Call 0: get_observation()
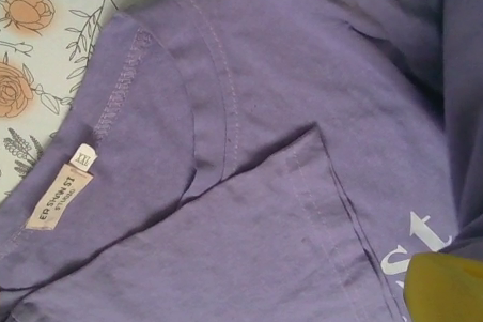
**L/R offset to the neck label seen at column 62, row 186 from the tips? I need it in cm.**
6.8cm left

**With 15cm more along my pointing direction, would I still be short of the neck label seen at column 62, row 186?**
no

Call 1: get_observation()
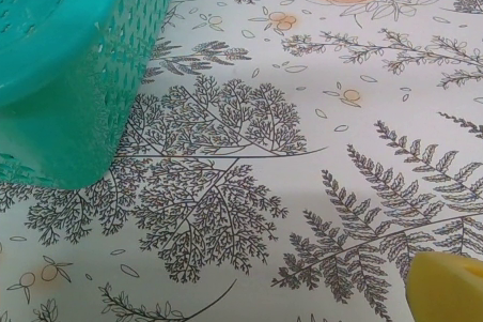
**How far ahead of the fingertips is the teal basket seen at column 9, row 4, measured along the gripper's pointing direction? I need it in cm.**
roughly 23.0cm

